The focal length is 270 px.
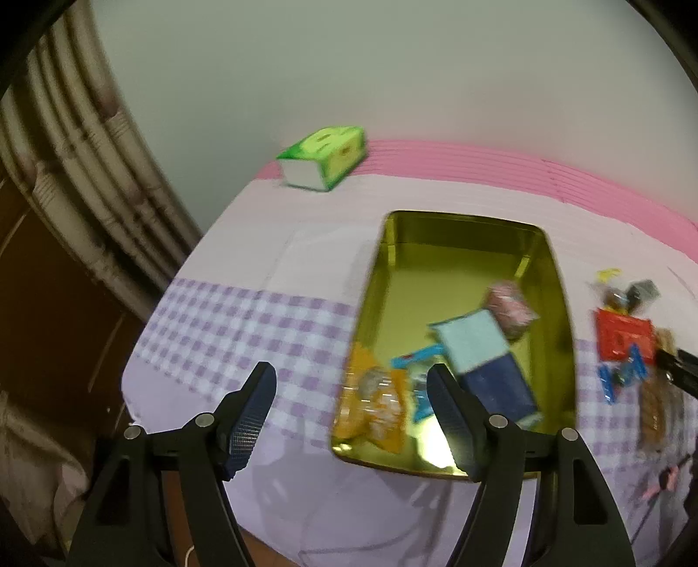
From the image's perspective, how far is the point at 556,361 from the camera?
17.5cm

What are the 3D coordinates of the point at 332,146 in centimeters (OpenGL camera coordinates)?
(-2.6, 22.8, -36.9)

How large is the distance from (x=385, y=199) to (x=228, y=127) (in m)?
0.482

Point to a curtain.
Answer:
[87, 183]

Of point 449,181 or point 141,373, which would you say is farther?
point 449,181

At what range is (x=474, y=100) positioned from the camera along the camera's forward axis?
1.139ft

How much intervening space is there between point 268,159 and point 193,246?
533 millimetres

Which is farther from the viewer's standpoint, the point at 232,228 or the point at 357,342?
the point at 232,228

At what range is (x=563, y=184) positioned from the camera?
0.330 metres

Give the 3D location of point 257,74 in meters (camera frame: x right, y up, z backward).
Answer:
(-0.195, 0.465, -0.399)

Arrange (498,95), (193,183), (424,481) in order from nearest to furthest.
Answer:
(424,481) < (498,95) < (193,183)

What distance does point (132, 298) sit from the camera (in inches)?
27.51

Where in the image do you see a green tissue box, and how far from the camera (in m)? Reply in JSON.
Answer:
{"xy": [325, 157], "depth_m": 0.357}

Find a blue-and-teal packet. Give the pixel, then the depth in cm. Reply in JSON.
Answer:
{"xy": [482, 358], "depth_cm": 19.4}

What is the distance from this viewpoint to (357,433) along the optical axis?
6.58 inches

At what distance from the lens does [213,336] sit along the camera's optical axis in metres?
0.275

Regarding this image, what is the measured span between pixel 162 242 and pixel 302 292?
0.815m

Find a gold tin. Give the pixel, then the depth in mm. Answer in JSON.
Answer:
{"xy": [388, 271], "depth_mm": 277}

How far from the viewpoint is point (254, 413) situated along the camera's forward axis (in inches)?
3.33

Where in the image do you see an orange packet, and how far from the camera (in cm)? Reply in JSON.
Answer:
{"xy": [375, 402], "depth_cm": 17.5}

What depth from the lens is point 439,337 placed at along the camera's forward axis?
22.1 centimetres

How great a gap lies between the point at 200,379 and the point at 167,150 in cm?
78.5
